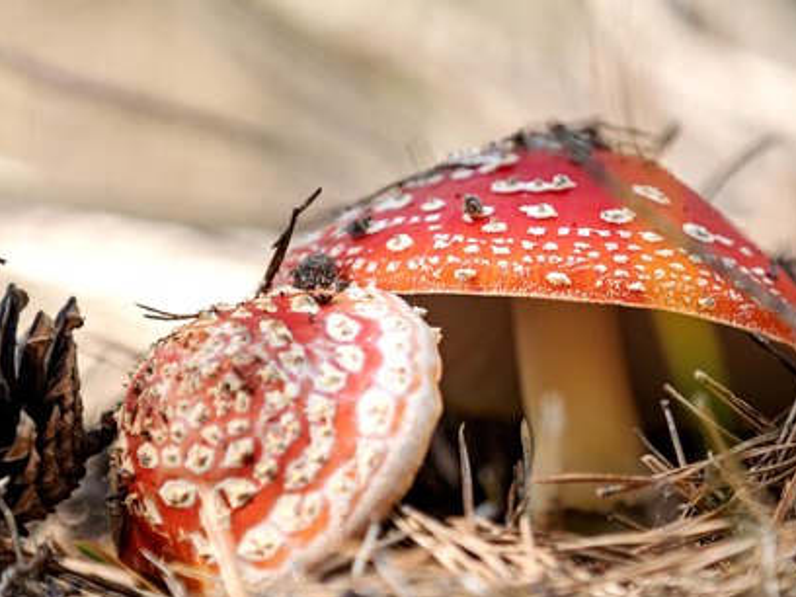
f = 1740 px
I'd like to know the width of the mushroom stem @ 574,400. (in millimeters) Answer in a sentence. A grasp on the mushroom stem @ 574,400 requires a jaw opening of about 24 millimeters.
